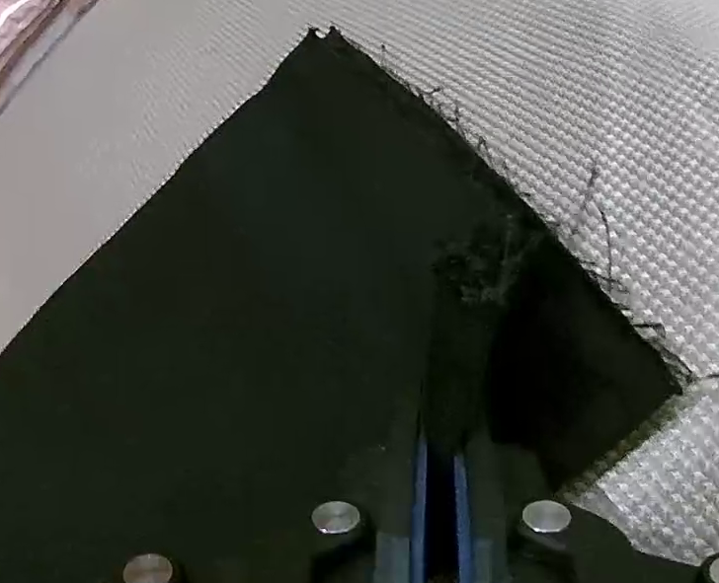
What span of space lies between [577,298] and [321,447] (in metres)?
0.075

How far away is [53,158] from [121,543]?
275mm

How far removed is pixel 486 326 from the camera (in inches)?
5.27

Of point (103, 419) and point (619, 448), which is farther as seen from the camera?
point (103, 419)

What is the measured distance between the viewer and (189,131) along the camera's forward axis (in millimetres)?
270

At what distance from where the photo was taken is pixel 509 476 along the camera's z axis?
3.72 inches

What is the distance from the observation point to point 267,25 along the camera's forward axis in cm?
27.8

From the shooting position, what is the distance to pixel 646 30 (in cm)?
16.0

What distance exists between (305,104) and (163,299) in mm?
90

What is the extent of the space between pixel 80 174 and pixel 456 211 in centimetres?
25.0

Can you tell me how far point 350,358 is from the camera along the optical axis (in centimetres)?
16.3

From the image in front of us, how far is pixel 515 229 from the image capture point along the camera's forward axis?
0.496ft

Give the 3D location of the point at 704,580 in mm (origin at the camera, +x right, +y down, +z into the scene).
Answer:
(44, 40, 66)

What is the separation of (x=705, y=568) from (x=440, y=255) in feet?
0.350

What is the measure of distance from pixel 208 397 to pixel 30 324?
0.476ft

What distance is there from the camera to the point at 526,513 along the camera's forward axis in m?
0.084

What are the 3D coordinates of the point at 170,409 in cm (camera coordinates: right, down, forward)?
(-6.3, 3.9, 19.3)

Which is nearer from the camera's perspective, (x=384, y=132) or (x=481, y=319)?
(x=481, y=319)

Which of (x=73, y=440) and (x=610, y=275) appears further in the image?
(x=73, y=440)

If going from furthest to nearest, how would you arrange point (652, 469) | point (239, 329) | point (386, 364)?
point (239, 329) → point (386, 364) → point (652, 469)

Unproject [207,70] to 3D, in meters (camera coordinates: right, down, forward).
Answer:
(-0.079, -0.109, 0.288)

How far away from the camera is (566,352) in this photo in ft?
0.430

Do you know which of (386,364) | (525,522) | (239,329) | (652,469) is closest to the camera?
(525,522)
